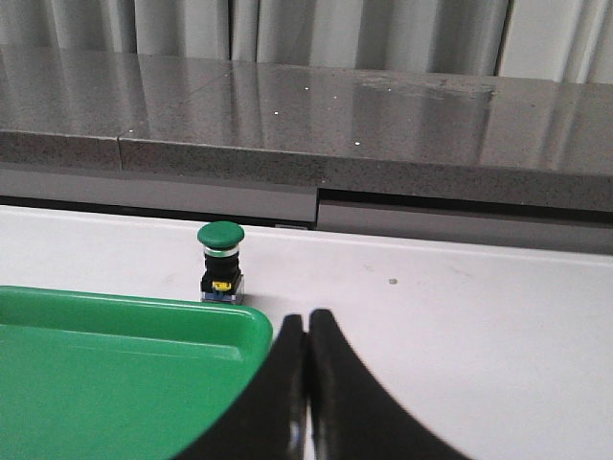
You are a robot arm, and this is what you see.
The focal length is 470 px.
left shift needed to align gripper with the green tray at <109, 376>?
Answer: yep
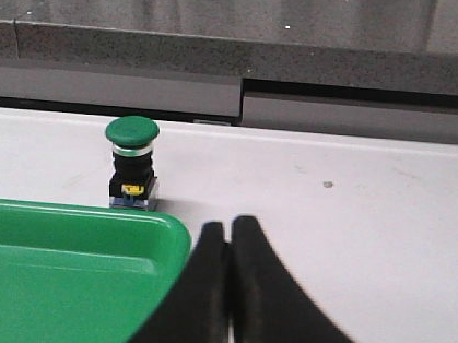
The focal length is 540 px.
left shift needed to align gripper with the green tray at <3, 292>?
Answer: yep
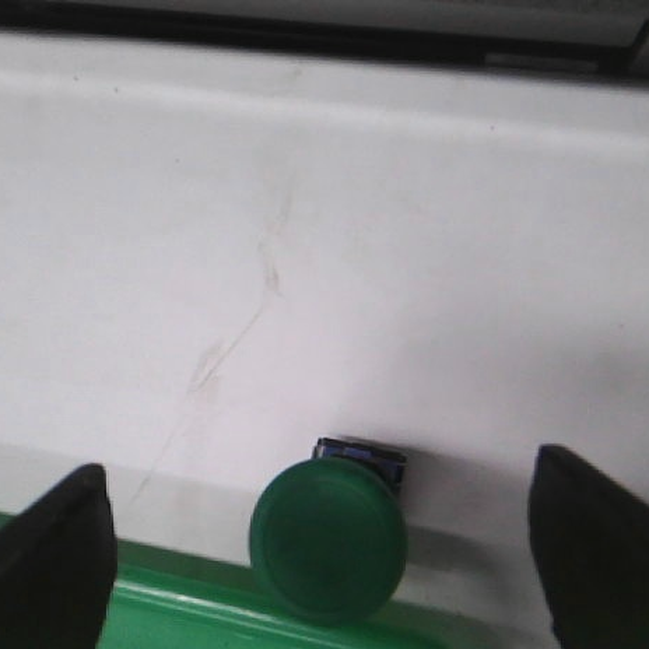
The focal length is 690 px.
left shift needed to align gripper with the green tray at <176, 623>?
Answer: yep
